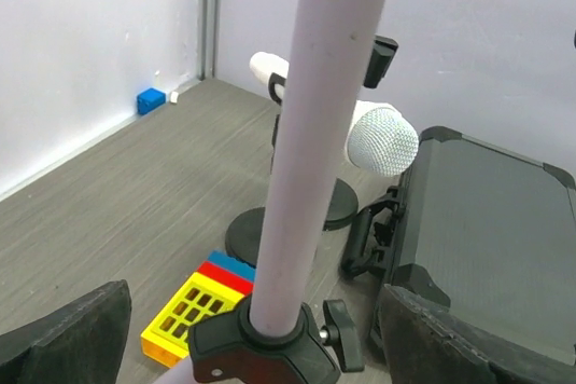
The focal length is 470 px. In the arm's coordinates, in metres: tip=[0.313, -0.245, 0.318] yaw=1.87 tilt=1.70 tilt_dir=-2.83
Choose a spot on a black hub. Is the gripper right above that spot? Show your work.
Black hub: pixel (266, 348)
Where the gripper would land: (243, 382)
Error right in the image ≈ 0.008 m
Error up in the image ≈ 0.006 m
Image right, in the arm's axes = (cos(yaw), sin(yaw)) = (cos(1.87), sin(1.87)) = (-0.295, 0.956)
Image up, in the arm's axes = (-sin(yaw), cos(yaw)) = (-0.956, -0.295)
Move = error right × image right + error up × image up = 0.008 × (-0.295, 0.956) + 0.006 × (-0.956, -0.295) = (-0.008, 0.006) m
Goal = tip + move = (0.313, -0.245) + (-0.008, 0.006) = (0.305, -0.239) m
Length of the move = √((-0.008)² + 0.006²) = 0.010 m
Lined up (within 0.02 m)? 0.010 < 0.02, so yes
